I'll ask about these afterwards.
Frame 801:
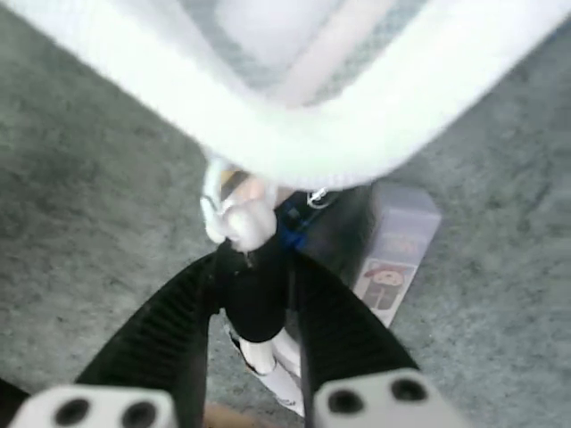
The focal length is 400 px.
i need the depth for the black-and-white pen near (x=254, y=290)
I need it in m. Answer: Approximately 0.115 meters.
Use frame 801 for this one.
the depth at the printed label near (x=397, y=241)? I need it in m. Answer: 0.124 meters.
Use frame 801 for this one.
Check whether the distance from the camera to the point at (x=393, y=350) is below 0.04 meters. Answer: no
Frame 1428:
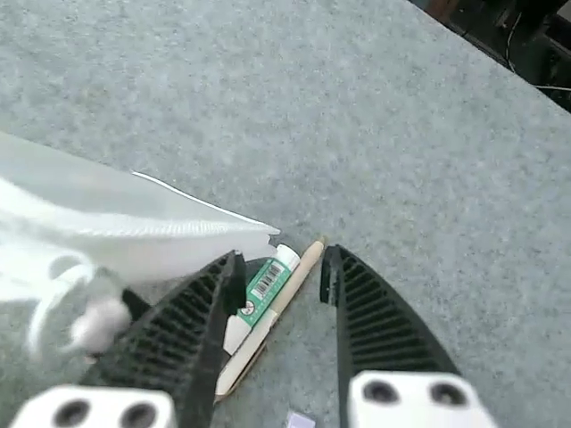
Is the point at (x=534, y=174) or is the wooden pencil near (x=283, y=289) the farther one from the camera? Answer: The point at (x=534, y=174) is farther.
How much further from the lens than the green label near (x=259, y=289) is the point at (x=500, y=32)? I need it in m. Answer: 1.013 meters, approximately.
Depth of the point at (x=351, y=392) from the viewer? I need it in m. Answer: I'd say 0.077 meters.
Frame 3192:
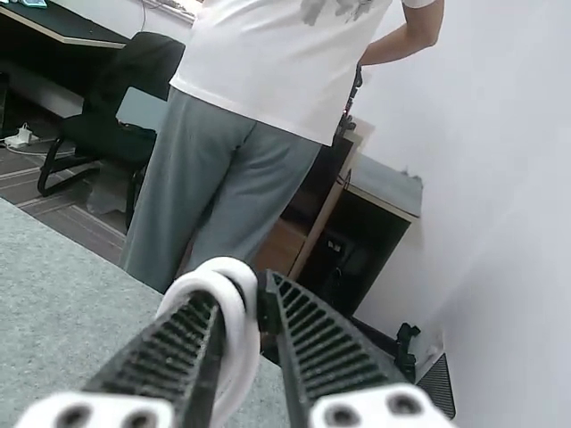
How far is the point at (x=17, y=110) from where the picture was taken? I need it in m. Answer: 2.140 meters, roughly.
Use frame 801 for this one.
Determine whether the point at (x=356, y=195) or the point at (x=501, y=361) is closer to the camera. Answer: The point at (x=356, y=195), by the look of it.
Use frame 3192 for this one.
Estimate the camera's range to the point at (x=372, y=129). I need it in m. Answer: The depth is 1.509 meters.
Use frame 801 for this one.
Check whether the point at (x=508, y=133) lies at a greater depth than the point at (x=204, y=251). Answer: no
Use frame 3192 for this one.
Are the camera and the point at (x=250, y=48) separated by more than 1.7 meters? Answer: no
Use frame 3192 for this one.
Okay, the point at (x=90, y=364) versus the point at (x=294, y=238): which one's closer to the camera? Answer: I'd say the point at (x=90, y=364).
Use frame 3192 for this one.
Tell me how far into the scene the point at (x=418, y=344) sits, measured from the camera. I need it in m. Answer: It's 1.461 meters away.
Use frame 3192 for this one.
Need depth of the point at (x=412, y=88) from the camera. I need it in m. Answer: Roughly 1.442 meters.
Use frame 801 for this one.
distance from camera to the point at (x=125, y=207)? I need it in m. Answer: Around 0.125 meters.
